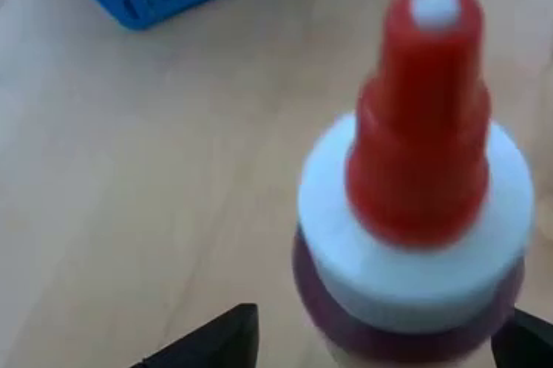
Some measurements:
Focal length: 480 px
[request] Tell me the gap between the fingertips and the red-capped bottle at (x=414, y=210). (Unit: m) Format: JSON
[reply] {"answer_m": 0.062}
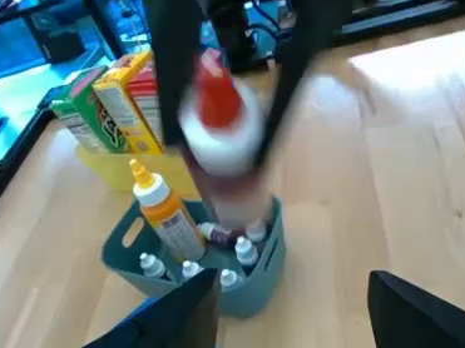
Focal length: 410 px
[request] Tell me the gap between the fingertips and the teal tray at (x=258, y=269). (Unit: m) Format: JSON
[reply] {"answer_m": 0.204}
